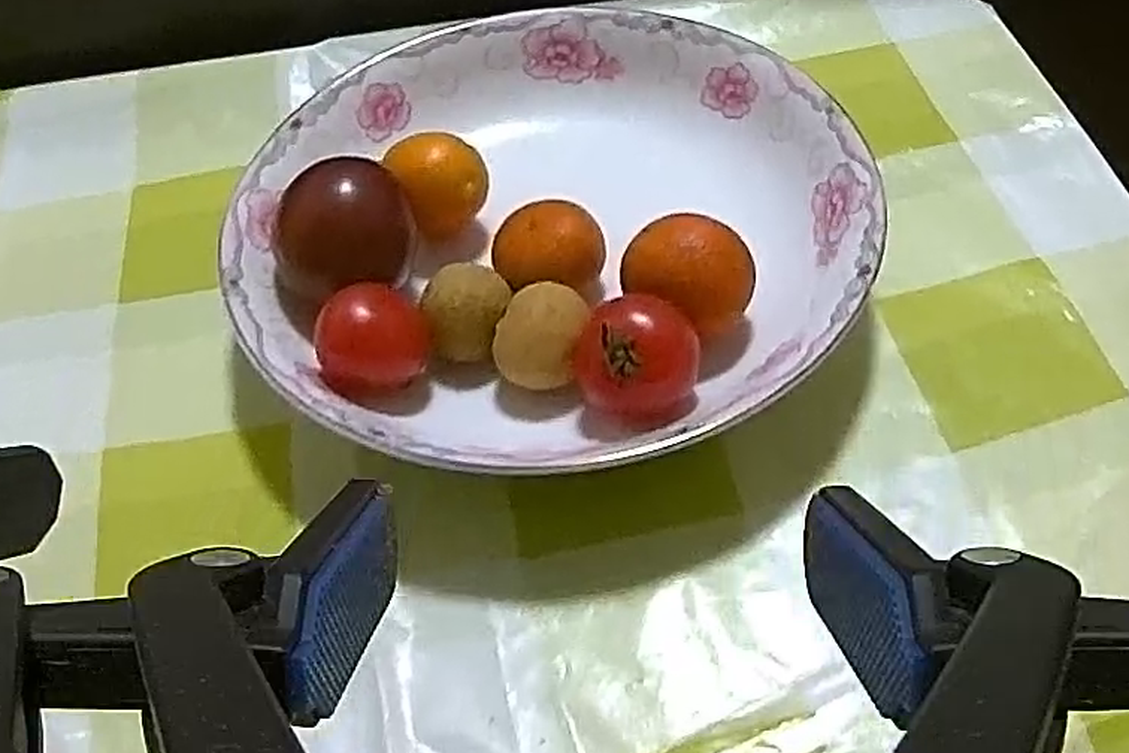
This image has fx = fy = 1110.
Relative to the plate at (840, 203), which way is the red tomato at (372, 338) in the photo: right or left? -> left
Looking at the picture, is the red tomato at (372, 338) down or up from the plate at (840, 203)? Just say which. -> down
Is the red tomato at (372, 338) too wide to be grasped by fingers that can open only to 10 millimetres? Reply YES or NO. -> YES
